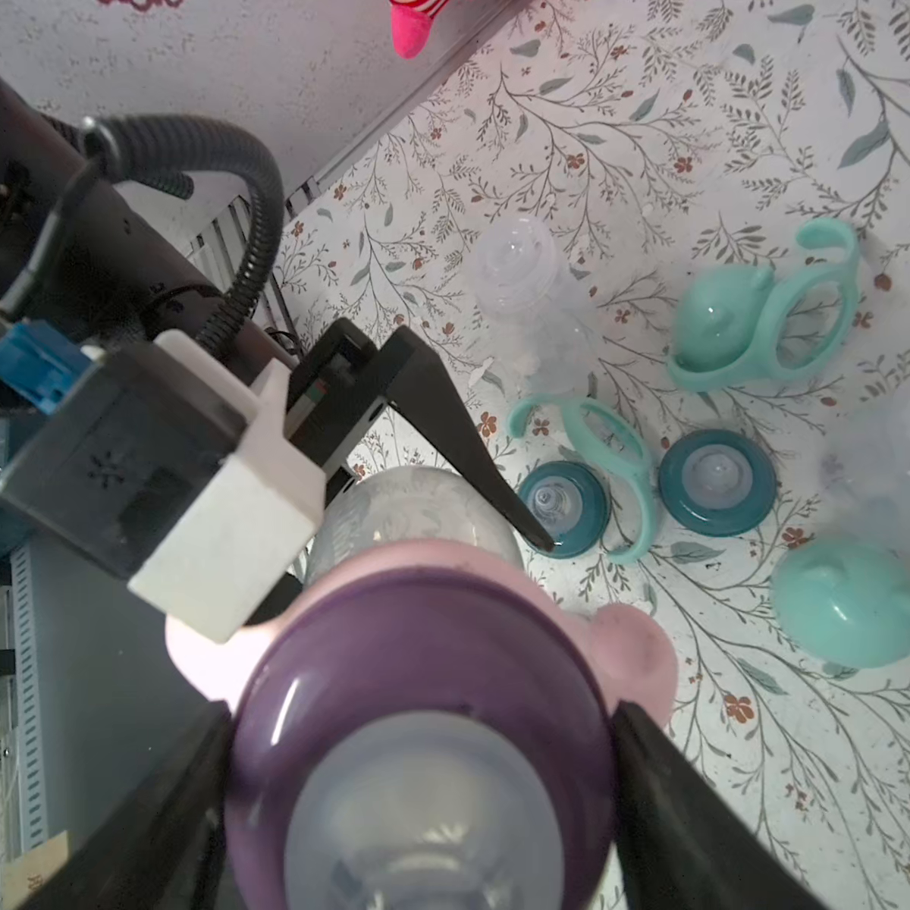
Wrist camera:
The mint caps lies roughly 28 centimetres from the fingertips.
